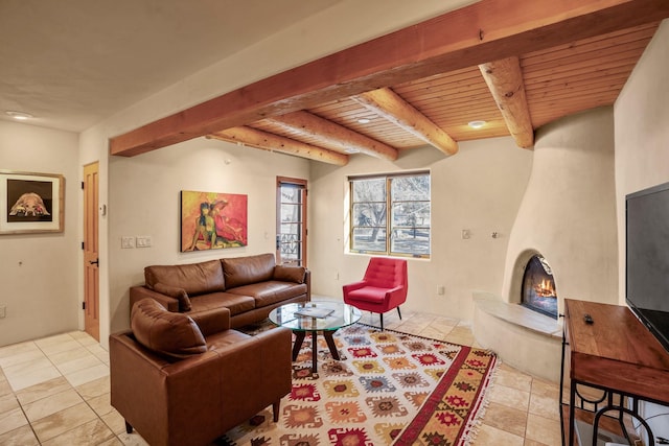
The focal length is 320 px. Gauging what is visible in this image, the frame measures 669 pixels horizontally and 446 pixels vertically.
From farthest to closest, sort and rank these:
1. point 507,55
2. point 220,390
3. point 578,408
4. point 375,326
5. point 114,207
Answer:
point 375,326 → point 114,207 → point 578,408 → point 220,390 → point 507,55

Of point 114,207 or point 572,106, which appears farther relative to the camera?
point 114,207

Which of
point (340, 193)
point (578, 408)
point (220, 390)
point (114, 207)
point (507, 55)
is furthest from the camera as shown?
point (340, 193)

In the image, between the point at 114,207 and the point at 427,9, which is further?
the point at 114,207

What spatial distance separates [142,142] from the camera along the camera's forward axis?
9.64ft

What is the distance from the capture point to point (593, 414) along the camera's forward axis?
7.05 ft

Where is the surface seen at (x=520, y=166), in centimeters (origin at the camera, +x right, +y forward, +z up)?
(236, 406, 72)

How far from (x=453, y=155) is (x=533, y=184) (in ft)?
4.10

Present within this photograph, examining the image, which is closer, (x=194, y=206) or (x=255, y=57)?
(x=255, y=57)

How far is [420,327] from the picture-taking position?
4152 mm

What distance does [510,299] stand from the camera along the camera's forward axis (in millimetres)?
3688

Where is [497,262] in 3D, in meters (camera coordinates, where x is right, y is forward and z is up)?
(2.16, 4.25, -0.53)

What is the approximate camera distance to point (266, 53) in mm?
1949

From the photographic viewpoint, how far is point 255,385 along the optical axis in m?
2.03

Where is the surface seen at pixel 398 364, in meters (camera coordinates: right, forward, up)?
(0.62, 3.09, -1.37)

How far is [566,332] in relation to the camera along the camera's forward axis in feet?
6.92

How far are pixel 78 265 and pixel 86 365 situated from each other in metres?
1.49

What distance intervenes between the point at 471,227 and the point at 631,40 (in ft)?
9.28

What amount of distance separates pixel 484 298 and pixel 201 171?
13.1 ft

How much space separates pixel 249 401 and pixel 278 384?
0.25 m

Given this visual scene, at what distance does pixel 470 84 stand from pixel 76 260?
4875 mm

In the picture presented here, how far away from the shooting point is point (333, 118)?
354 cm

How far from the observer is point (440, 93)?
275cm
